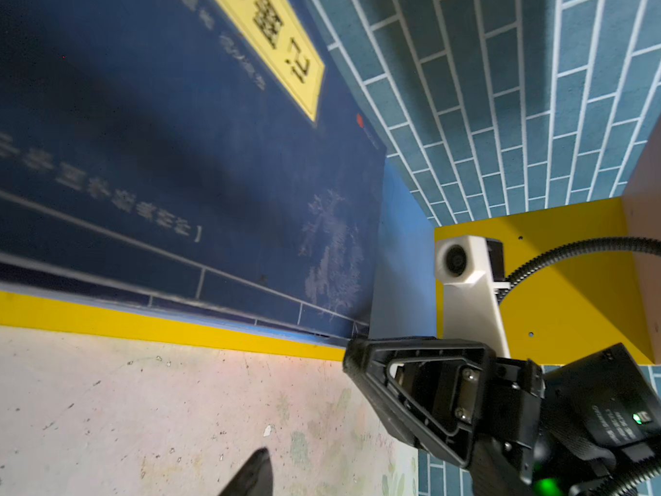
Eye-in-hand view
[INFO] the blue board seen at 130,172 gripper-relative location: 6cm left, 7cm up, 2cm forward
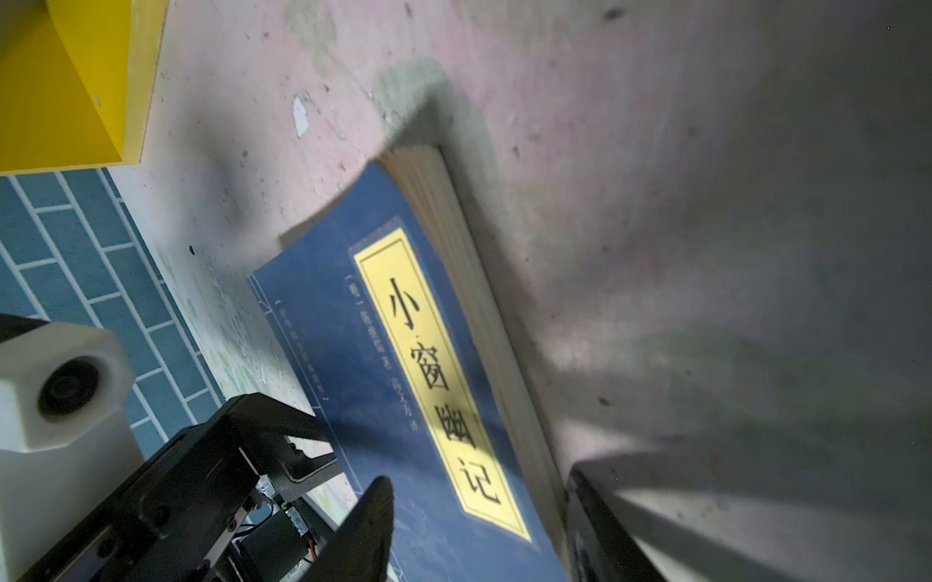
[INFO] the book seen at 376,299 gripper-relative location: 2cm left, 5cm up, 2cm forward
